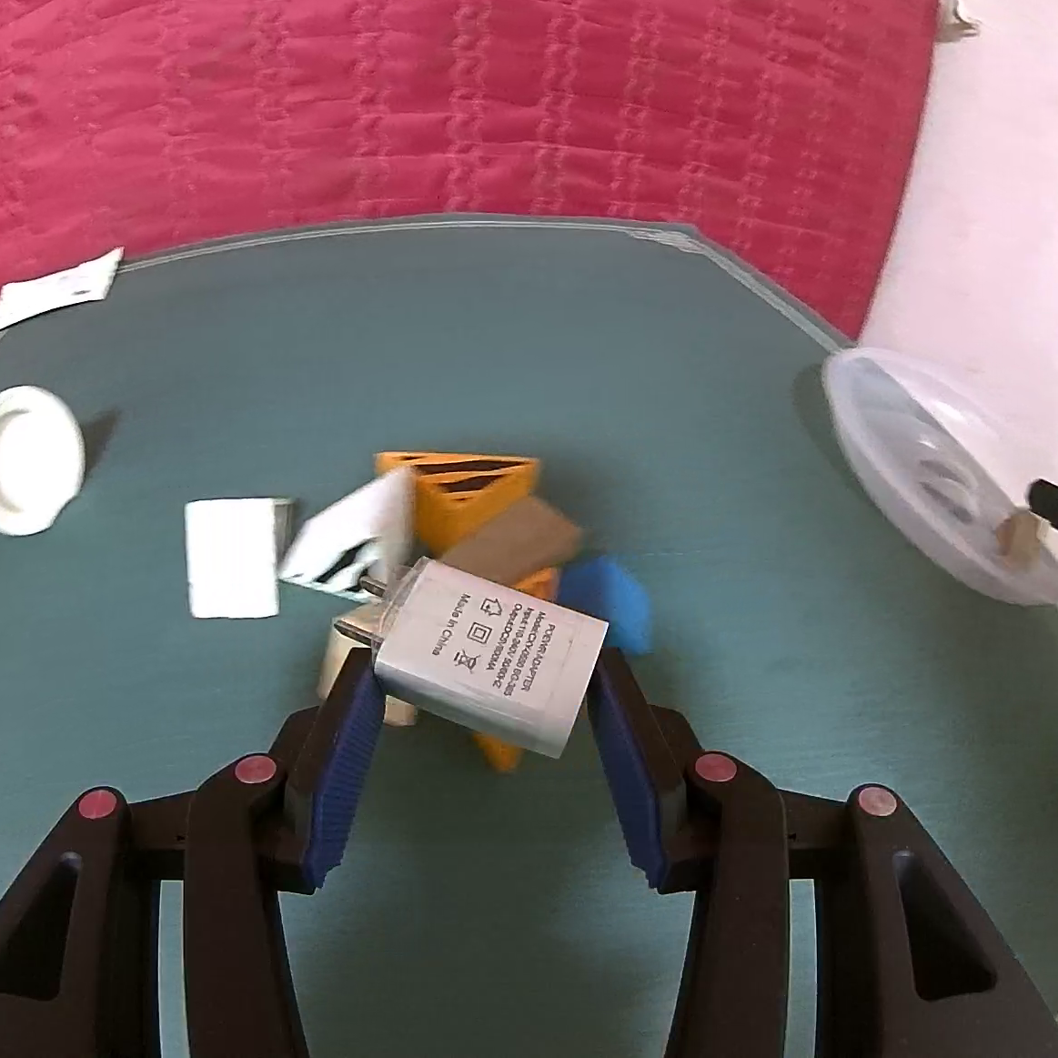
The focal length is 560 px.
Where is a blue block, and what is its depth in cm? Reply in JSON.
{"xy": [609, 598], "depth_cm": 17.9}
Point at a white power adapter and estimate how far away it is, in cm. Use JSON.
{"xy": [491, 659], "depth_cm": 10.6}
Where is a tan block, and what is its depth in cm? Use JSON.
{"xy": [513, 544], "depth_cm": 19.5}
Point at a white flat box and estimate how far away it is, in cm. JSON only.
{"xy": [233, 559], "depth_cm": 17.7}
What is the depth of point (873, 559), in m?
0.22
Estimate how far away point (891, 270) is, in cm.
75.9
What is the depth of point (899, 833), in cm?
5.4
